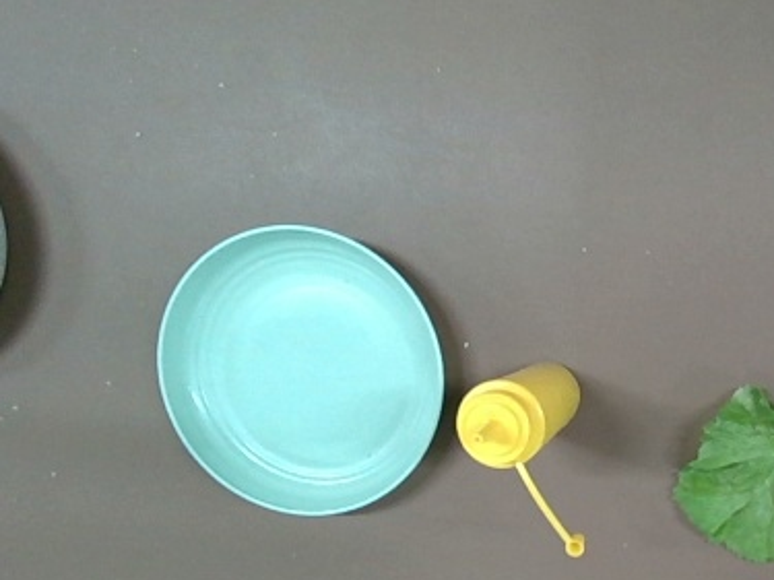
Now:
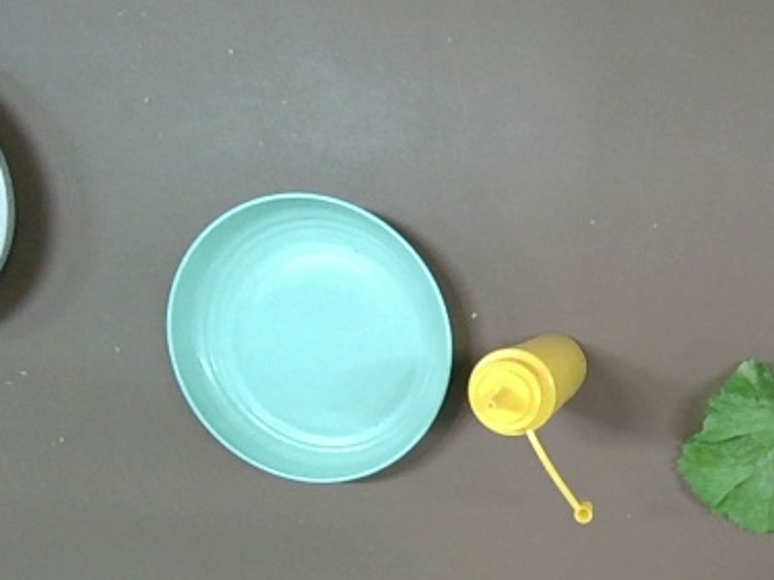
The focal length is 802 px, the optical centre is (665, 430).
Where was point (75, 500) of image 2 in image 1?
[67, 535]
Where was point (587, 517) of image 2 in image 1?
[579, 550]
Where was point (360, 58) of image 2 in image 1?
[349, 90]
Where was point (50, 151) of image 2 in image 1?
[42, 187]
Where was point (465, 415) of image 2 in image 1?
[456, 446]
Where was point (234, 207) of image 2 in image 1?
[225, 240]
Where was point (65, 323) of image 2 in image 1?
[56, 357]
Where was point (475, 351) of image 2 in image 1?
[467, 381]
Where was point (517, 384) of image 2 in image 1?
[505, 417]
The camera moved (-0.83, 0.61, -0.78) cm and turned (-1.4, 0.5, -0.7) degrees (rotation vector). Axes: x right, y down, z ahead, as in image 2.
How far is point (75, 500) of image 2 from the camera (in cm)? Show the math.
Match in image 1: (67, 535)
Lens distortion: too large to triangulate
Depth: about 60.3 cm
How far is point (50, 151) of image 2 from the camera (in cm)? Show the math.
Match in image 1: (42, 187)
Lens distortion: too large to triangulate
Depth: about 55.1 cm
